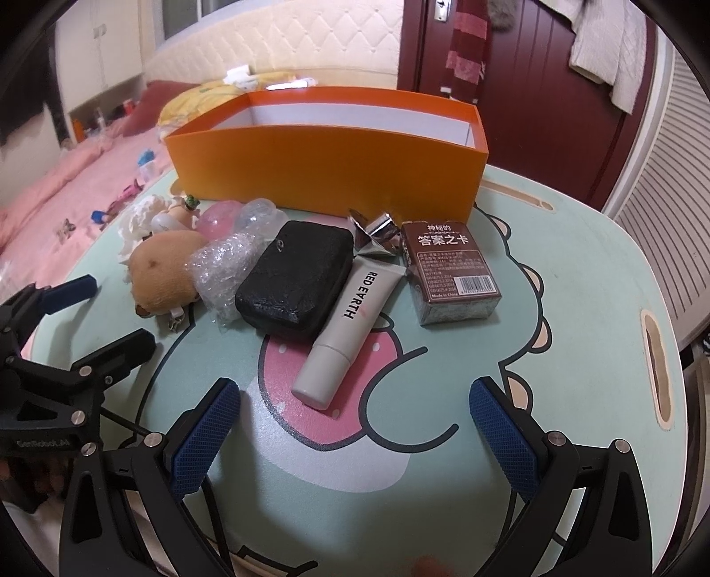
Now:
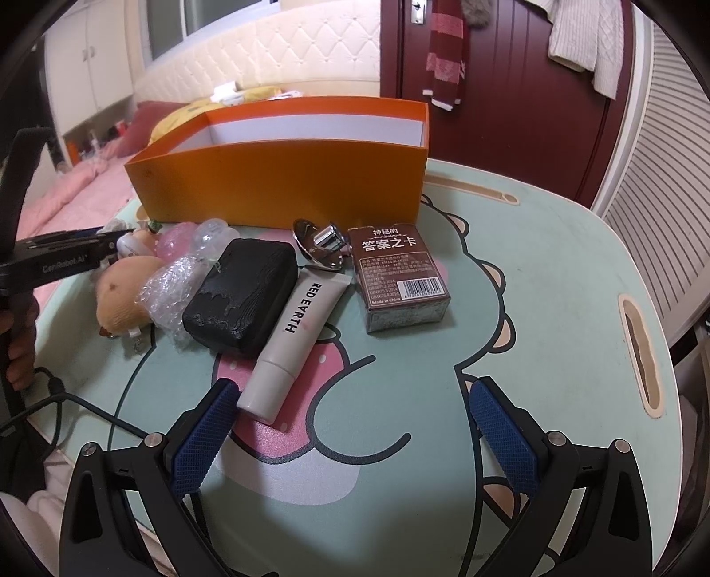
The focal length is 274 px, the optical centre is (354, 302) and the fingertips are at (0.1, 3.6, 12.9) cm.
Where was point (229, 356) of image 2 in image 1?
[278, 339]
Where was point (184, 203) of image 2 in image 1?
[226, 182]
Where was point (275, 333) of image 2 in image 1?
[334, 318]
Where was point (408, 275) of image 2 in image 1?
[463, 271]
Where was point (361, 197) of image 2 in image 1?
[417, 192]
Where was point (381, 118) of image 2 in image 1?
[429, 115]
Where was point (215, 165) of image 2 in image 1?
[261, 145]
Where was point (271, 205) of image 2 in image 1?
[320, 190]
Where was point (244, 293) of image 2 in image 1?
[305, 275]
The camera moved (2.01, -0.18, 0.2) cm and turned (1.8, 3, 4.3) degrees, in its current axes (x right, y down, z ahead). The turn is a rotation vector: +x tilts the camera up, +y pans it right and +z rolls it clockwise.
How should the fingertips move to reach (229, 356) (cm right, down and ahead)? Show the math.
Match in image 1: (278, 339)
Lens distortion: too large to triangulate
Estimated depth ≈ 12.4 cm
Right of the camera ≈ -6.2 cm
Down from the camera ≈ 2.7 cm
Offset = (right, down, depth) - fingertips = (-6.2, 2.7, 12.4) - (0.1, 3.6, 12.9) = (-6.3, -0.9, -0.5) cm
Is that point where the fingertips would close? no
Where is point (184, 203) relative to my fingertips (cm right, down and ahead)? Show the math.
Match in image 1: (226, 182)
Lens distortion: too large to triangulate
Estimated depth ≈ 17.3 cm
Right of the camera ≈ -13.2 cm
Down from the camera ≈ -7.6 cm
Offset = (right, down, depth) - fingertips = (-13.2, -7.6, 17.3) - (0.1, 3.6, 12.9) = (-13.3, -11.2, 4.4) cm
Is that point where the fingertips would close? no
